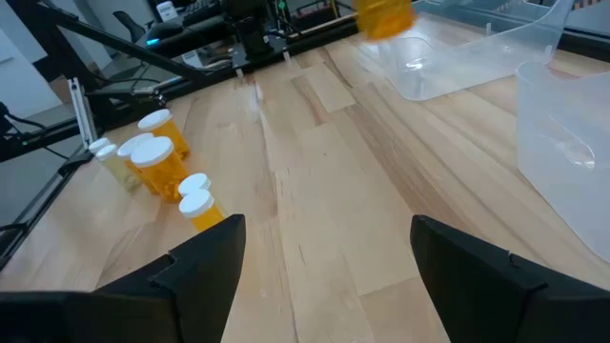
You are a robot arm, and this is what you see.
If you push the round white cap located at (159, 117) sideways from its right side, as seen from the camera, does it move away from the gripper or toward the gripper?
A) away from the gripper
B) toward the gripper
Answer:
A
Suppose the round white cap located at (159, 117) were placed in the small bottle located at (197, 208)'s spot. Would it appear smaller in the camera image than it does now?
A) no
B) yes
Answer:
A
